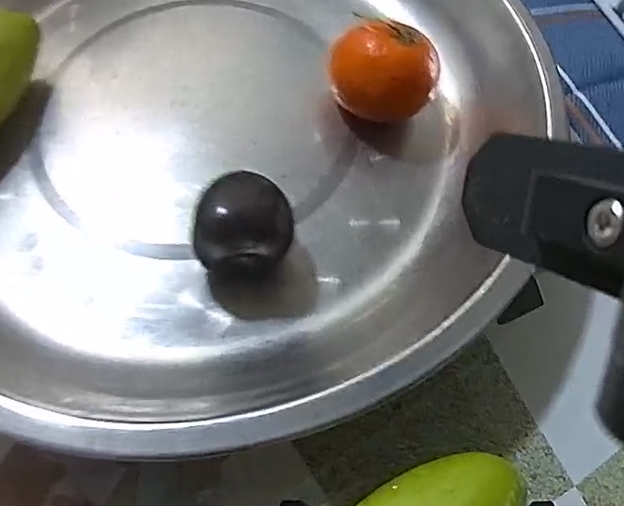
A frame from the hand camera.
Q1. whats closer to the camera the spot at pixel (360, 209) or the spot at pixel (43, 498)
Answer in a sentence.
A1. The spot at pixel (43, 498) is in front.

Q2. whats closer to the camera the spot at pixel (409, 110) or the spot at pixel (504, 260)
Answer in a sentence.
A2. The spot at pixel (504, 260) is in front.

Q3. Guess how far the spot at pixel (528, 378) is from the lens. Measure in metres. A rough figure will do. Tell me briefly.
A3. About 0.16 m from the camera.

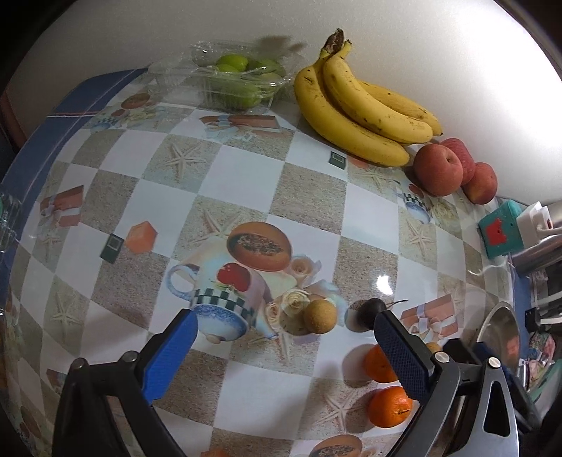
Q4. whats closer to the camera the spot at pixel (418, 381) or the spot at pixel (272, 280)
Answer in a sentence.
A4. The spot at pixel (418, 381) is in front.

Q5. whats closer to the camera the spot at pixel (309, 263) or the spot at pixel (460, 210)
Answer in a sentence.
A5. The spot at pixel (309, 263) is in front.

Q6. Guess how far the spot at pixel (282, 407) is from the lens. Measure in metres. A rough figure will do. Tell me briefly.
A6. About 0.14 m from the camera.

